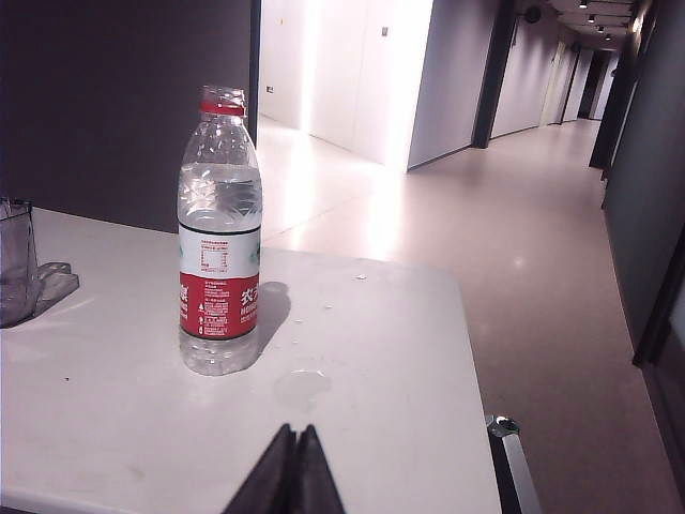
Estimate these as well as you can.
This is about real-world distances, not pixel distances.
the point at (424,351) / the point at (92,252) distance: 433 millimeters.
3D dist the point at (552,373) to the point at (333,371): 1733 millimeters.
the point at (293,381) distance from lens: 411 millimeters.
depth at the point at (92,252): 618 millimeters.
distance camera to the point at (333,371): 430 millimeters.
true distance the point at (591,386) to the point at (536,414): 342 millimeters.
